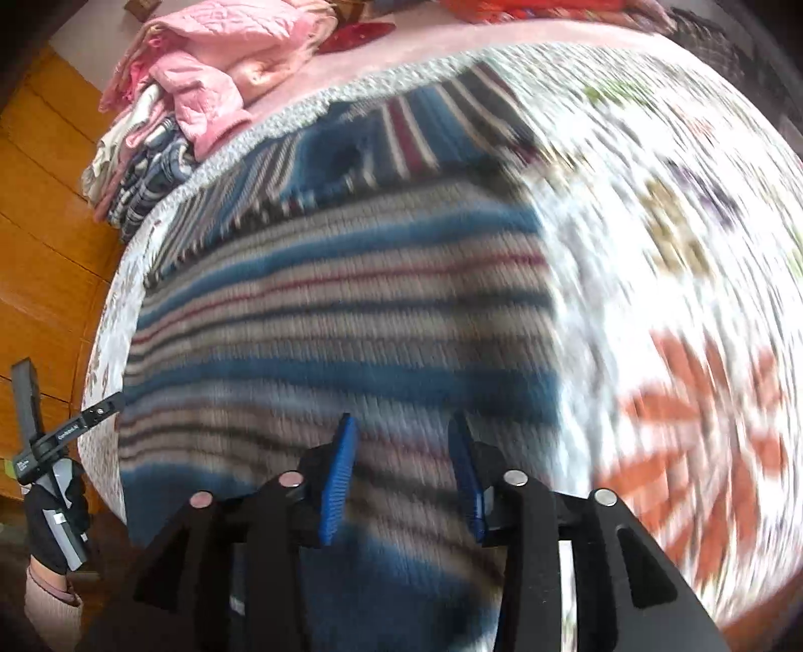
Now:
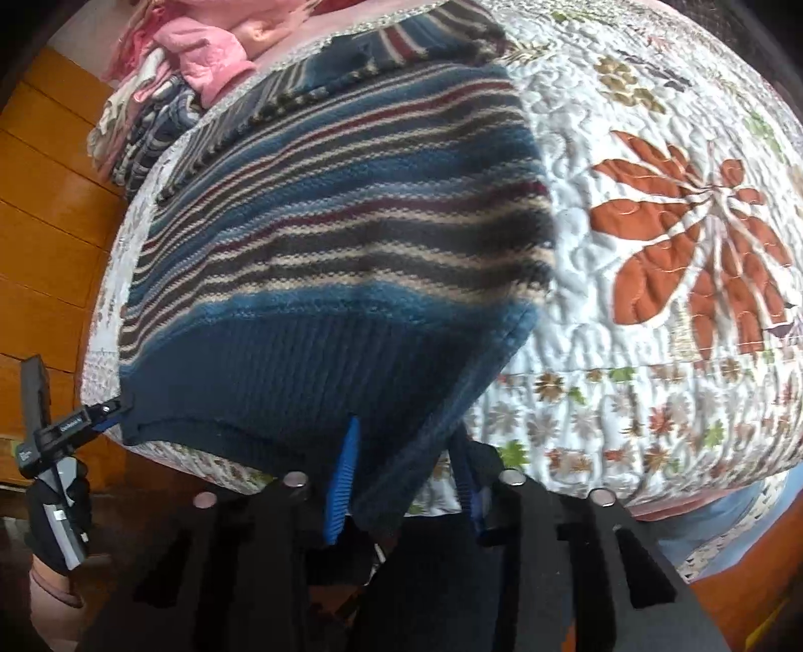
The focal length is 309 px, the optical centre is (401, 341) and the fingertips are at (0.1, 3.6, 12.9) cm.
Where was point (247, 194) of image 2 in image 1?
[231, 340]
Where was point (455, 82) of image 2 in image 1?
[471, 232]
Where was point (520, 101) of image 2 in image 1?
[551, 286]
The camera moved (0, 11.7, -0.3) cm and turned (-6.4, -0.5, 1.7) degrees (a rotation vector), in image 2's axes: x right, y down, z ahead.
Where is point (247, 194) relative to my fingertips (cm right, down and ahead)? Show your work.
Same point in image 1: (231, 340)
Lens distortion: too large to triangulate
Depth by eye ≈ 24.2 cm
Right of the camera ≈ -14.6 cm
Down from the camera ≈ -13.9 cm
Offset = (right, down, depth) - fingertips = (-14.6, -13.9, 24.2) - (0.1, 3.6, 12.9) = (-14.7, -17.5, 11.3) cm
Between the fingers? no
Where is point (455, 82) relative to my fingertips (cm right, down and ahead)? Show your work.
Same point in image 1: (471, 232)
Lens distortion: too large to triangulate
Depth by eye ≈ 17.8 cm
Right of the camera ≈ 4.3 cm
Down from the camera ≈ -20.7 cm
Offset = (right, down, depth) - fingertips = (4.3, -20.7, 17.8) - (0.1, 3.6, 12.9) = (4.2, -24.3, 4.9) cm
Between the fingers? no
